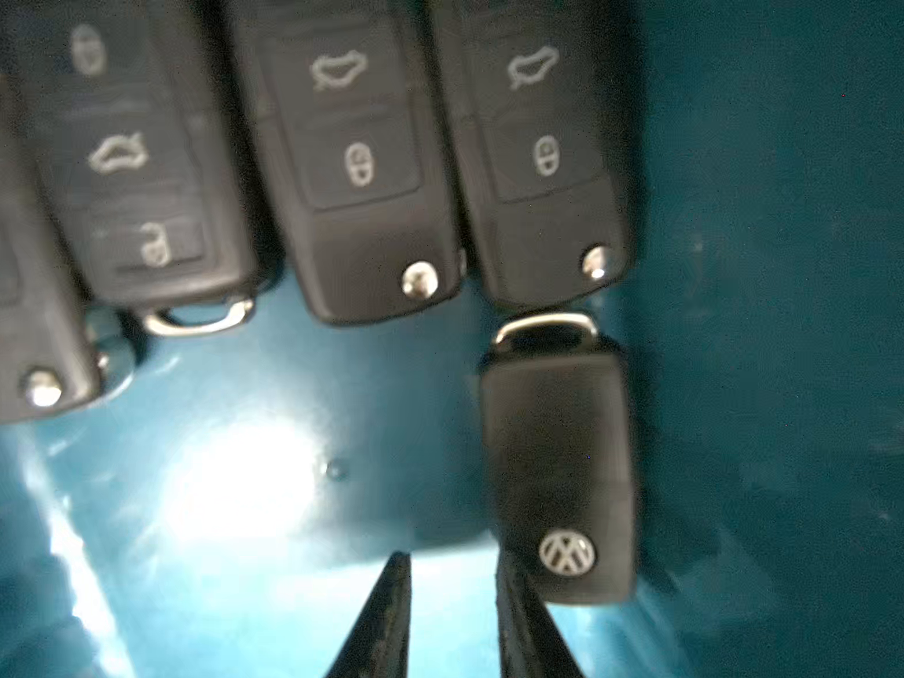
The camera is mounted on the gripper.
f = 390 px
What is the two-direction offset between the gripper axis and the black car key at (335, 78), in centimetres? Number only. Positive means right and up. [-2.1, 9.6]
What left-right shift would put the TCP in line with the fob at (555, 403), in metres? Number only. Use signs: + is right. 0.019
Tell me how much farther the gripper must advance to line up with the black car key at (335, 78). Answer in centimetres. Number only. 1.2
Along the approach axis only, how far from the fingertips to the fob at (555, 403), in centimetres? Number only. 0.5
